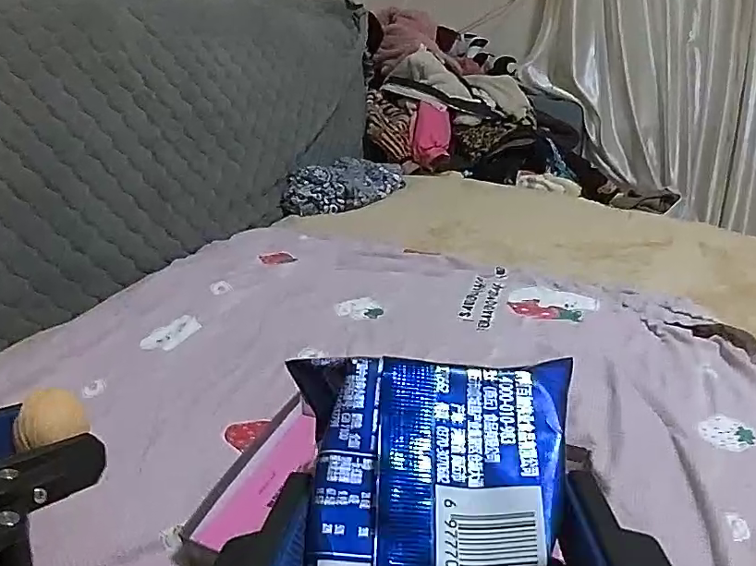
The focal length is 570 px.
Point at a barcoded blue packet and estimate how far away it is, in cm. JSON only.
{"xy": [440, 465], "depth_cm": 11.0}
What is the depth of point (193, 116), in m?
1.03
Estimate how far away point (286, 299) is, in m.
0.83
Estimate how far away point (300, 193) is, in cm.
135.9
